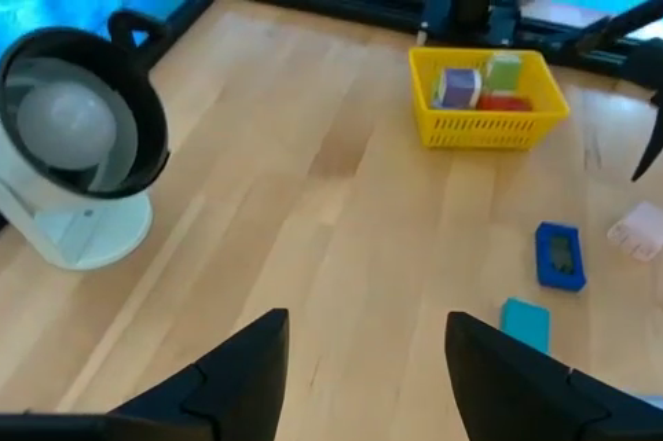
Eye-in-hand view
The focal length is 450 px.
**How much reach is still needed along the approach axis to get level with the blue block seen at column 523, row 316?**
Roughly 226 millimeters.

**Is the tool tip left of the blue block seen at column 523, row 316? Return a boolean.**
true

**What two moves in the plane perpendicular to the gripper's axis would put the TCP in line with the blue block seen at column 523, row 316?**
Right by 151 millimeters and down by 118 millimeters.

